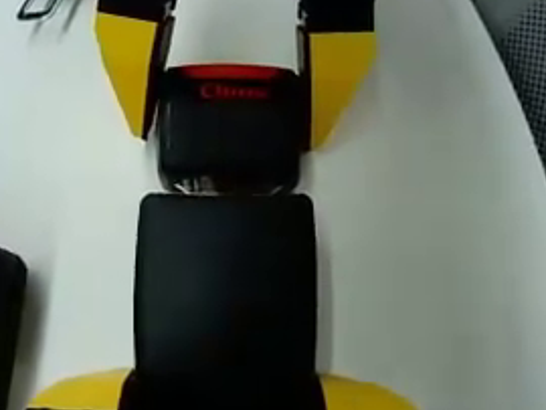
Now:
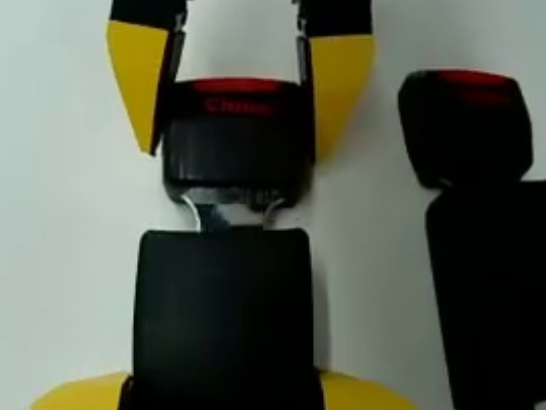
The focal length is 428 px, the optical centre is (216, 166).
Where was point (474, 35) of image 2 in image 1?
hidden
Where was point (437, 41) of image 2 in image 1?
[260, 25]
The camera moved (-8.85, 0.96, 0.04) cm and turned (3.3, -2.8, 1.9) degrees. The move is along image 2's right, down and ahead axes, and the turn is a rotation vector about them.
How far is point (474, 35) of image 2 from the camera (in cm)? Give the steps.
Same point in image 1: hidden, so can't triangulate
Depth ≈ 19.9 cm
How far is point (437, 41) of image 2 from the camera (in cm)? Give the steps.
Same point in image 1: (260, 25)
Lens distortion: too large to triangulate
Depth ≈ 19.7 cm
